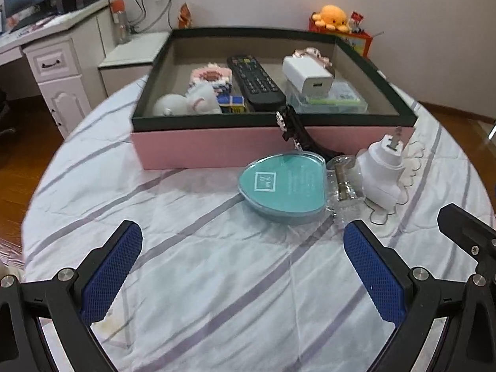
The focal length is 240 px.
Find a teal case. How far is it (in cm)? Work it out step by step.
Pixel: (284, 187)
Edge pixels: (239, 189), (325, 187)
Span in the image = sqrt((325 - 239)^2 + (189 - 187)^2) = 86 px
Real span: about 6.6 cm
Depth = focal length * real span / span in the image = 240 * 6.6 / 86 = 18.4 cm
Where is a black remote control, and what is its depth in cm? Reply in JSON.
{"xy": [260, 90], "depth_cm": 28.2}
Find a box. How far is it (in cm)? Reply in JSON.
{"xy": [230, 138], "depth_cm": 20.4}
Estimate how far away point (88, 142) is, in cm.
23.9
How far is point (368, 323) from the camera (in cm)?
12.5
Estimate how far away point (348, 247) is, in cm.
10.2
